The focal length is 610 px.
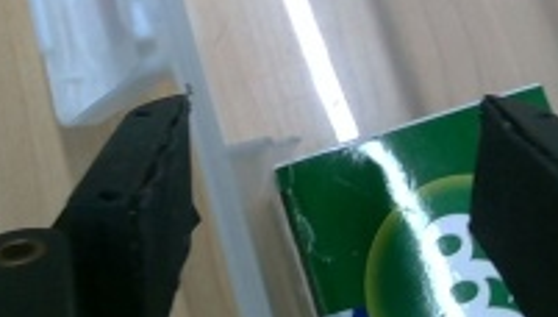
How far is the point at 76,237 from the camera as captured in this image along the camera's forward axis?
71mm

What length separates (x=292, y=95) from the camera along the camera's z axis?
0.23m

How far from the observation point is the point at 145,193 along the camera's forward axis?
2.86 inches

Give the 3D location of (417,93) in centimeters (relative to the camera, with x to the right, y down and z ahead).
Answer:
(5.5, -2.6, 23.7)

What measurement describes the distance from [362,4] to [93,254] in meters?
0.19

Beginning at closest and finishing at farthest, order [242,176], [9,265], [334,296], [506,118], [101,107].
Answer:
[9,265] → [506,118] → [334,296] → [101,107] → [242,176]

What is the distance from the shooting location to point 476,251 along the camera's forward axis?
0.15 metres

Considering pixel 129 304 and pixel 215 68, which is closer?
pixel 129 304

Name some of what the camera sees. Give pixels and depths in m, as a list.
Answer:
- green pack [390, 282]: 0.147 m
- white latch [90, 34]: 0.169 m

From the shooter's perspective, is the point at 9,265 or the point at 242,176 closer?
the point at 9,265

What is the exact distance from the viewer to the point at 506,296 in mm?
146

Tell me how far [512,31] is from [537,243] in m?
0.18

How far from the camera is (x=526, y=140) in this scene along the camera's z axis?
0.278 ft

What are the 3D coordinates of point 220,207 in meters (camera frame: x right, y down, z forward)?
(-0.021, 0.017, 0.223)

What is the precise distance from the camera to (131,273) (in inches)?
2.79

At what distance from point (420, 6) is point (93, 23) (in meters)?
0.14

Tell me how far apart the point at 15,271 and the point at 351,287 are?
96mm

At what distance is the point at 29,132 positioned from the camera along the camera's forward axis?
0.23 m
